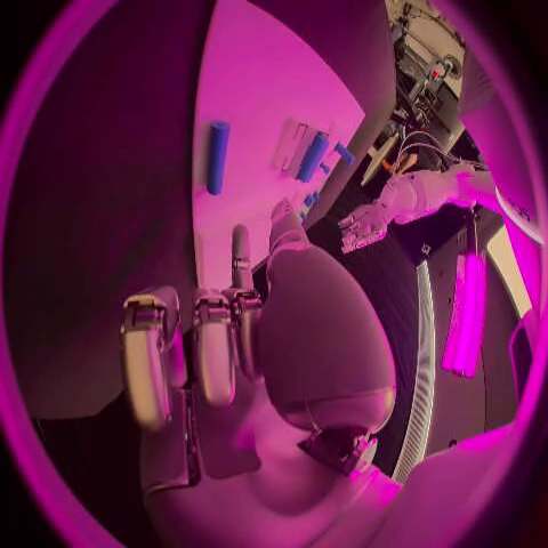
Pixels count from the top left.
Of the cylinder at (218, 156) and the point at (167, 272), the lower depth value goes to the cylinder at (218, 156).
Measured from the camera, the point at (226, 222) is 19.3 cm away.
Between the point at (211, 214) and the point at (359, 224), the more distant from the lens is the point at (359, 224).
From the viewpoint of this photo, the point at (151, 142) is 6.7 cm away.
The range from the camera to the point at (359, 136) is 32.5 cm.
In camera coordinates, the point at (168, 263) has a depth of 15.5 cm.
